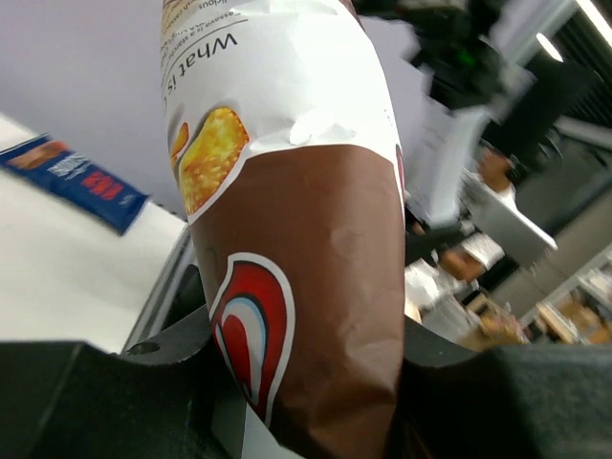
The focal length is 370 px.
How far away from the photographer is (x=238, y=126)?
0.088 m

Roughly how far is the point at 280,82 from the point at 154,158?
72.5 centimetres

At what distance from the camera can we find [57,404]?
0.034 m

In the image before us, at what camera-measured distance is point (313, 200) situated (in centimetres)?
8.2

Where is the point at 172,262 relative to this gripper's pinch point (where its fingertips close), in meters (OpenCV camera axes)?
(-0.219, 0.029, 0.460)

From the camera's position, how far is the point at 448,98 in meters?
0.440

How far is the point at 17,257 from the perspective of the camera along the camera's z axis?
1.406 feet

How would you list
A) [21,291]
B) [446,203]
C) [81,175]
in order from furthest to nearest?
1. [81,175]
2. [446,203]
3. [21,291]

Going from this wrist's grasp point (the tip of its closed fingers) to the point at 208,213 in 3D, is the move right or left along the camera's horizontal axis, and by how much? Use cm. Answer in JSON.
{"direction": "left", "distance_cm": 2.2}

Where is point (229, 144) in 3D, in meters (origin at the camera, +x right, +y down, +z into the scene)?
(-0.018, -0.021, 0.088)

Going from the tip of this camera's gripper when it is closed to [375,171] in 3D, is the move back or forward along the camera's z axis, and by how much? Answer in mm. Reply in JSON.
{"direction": "back", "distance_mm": 60}

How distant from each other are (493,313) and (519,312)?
1003 millimetres

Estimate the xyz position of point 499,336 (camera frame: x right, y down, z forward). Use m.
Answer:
(1.694, 0.908, 3.259)

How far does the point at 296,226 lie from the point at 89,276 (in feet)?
1.594

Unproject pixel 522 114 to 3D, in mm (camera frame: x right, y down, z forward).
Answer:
(472, -261, 809)

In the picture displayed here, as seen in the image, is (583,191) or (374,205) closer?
(374,205)

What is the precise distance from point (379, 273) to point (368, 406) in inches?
1.08

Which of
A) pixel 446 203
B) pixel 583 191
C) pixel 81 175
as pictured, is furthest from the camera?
pixel 583 191

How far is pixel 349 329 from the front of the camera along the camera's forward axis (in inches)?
2.93

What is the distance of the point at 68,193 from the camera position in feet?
1.787

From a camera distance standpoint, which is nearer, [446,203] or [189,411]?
[189,411]

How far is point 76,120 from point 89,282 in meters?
0.389

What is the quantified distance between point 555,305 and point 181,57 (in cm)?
454.1

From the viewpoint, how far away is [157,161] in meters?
0.743

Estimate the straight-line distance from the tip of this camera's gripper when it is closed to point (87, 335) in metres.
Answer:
0.370

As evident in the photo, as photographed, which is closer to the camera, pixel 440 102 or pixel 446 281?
pixel 440 102

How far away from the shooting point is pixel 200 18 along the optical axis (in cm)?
9.8
